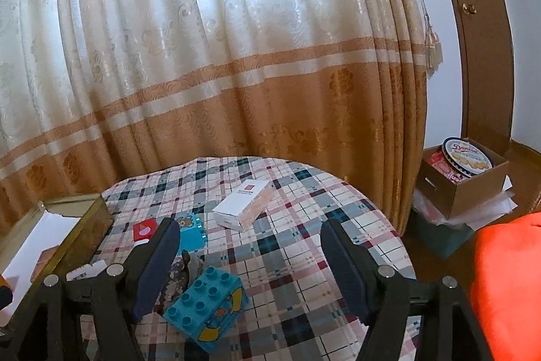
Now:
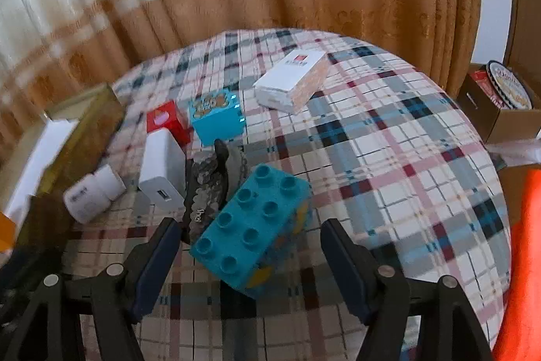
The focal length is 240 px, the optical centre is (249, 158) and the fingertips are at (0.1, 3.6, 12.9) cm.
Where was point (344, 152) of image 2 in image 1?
[275, 257]
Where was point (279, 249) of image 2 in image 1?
[221, 318]
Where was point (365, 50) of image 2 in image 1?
[304, 173]
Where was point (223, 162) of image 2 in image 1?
[186, 264]
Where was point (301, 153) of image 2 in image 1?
[245, 260]
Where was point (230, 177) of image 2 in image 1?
[191, 274]
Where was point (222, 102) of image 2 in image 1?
[189, 223]
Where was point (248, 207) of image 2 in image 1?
[200, 291]
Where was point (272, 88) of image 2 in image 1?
[225, 213]
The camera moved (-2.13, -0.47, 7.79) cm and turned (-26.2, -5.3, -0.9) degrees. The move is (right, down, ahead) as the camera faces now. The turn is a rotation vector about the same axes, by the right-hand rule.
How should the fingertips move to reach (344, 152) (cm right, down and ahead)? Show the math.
Same point in image 1: (275, 257)
Lens distortion: too large to triangulate
Estimated depth ≈ 16.3 cm
Right of the camera ≈ 6.9 cm
Down from the camera ≈ -0.4 cm
From the fingertips = (right, down, depth) - fingertips = (6.9, -0.4, 16.3) - (0.1, 3.6, 12.9) = (6.8, -4.0, 3.4) cm
Between the fingers? no
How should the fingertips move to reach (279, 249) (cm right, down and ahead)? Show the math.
Same point in image 1: (221, 318)
Lens distortion: too large to triangulate
Estimated depth ≈ 11.3 cm
Right of the camera ≈ 1.5 cm
Down from the camera ≈ 4.6 cm
From the fingertips = (right, down, depth) - fingertips = (1.5, 4.6, 11.3) - (0.1, 3.6, 12.9) = (1.4, 1.0, -1.6) cm
Between the fingers? yes
